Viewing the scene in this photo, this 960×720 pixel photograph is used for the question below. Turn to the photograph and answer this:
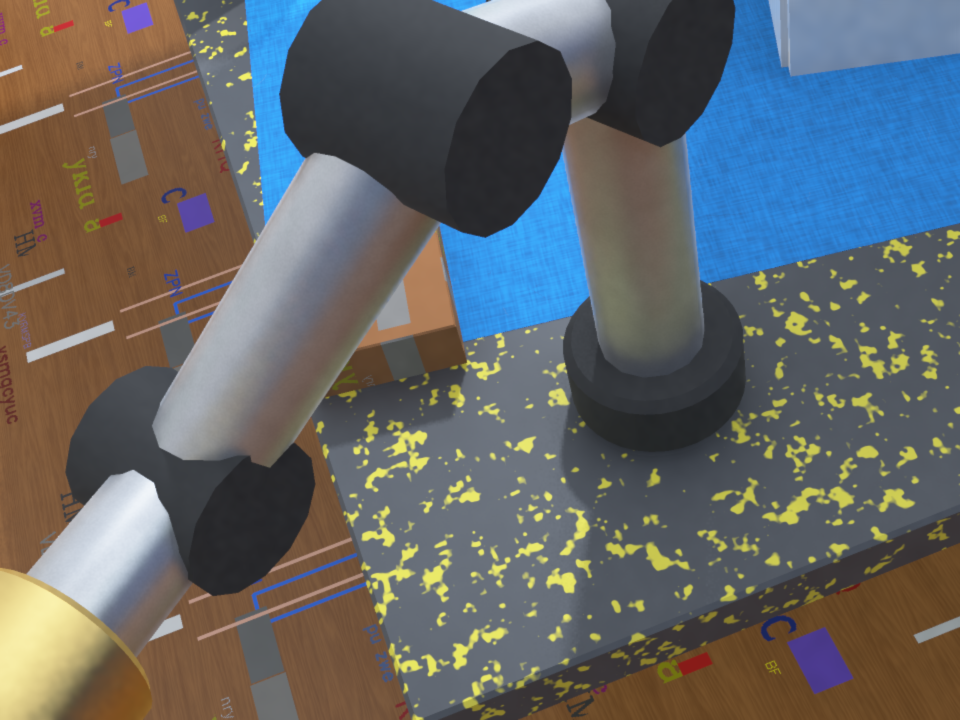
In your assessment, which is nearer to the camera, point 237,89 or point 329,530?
point 237,89

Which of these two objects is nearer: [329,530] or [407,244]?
[407,244]

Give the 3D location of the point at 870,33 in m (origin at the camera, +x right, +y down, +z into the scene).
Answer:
(0.189, -0.158, 0.715)

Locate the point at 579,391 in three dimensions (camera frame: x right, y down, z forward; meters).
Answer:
(0.041, 0.013, 0.608)

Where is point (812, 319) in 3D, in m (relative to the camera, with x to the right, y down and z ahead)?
(0.145, -0.018, 0.644)

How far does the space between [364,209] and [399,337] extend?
0.743 ft

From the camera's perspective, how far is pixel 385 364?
2.146ft

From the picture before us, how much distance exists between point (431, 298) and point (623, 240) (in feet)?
0.465

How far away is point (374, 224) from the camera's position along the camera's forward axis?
421 millimetres

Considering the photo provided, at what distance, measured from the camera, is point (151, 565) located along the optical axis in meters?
0.463

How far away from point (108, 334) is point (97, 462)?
3.606 feet

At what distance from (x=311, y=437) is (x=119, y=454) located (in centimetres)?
94.1

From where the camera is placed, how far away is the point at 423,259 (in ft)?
2.192

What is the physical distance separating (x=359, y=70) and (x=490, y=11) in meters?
0.051

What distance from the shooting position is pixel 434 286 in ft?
2.156

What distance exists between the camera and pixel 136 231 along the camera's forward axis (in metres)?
1.640

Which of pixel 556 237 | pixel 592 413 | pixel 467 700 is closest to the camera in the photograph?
pixel 467 700

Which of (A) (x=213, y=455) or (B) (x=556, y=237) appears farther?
(B) (x=556, y=237)

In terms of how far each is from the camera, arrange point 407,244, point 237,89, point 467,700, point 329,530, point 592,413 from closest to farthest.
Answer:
1. point 407,244
2. point 467,700
3. point 592,413
4. point 237,89
5. point 329,530

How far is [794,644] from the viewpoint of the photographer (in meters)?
1.206

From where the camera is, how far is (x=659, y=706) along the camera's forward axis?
1195mm

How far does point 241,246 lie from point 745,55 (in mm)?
932

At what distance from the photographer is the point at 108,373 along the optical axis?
59.83 inches
